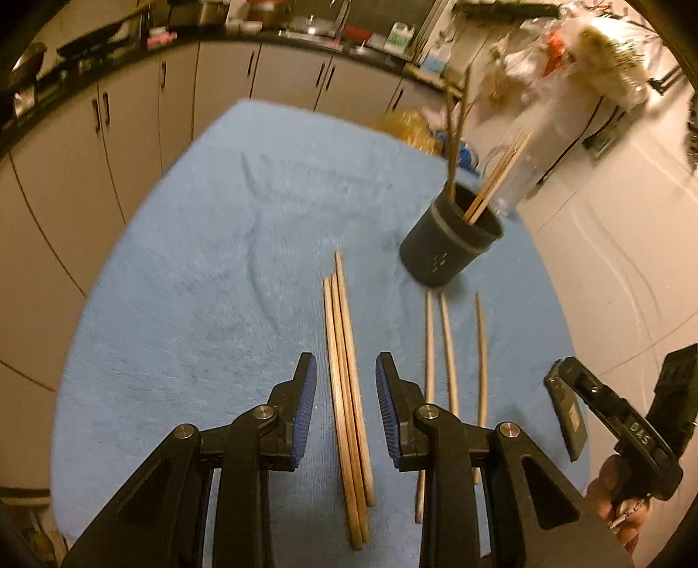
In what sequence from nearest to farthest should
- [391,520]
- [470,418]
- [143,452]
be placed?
[143,452], [391,520], [470,418]

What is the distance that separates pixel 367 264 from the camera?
0.289m

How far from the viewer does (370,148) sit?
1.470 feet

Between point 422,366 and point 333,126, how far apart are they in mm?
457

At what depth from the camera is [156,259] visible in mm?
204

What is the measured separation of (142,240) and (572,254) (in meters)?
0.845

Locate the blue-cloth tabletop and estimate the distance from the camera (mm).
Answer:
(183, 270), 210 mm

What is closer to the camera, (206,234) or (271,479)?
(271,479)

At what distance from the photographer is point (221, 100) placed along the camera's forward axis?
1.089m

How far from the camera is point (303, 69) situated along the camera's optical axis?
987 mm

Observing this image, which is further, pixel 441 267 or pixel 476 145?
pixel 476 145

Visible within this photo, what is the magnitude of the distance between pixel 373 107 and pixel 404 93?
0.613 ft

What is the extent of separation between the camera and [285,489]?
5.91 inches

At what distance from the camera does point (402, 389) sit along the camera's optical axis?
0.297ft

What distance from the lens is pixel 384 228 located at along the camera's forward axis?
332mm

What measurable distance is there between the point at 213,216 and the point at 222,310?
0.370 ft

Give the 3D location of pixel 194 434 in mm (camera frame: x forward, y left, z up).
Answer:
(65, 47, -44)

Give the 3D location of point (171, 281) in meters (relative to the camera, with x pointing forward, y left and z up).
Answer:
(0.200, 0.155, 0.009)
